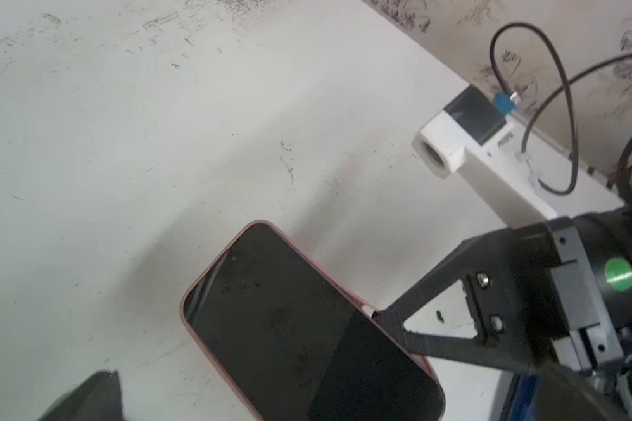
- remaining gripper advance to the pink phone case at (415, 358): 3.6 inches
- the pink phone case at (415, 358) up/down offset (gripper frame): 4.2 inches down
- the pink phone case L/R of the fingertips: Right
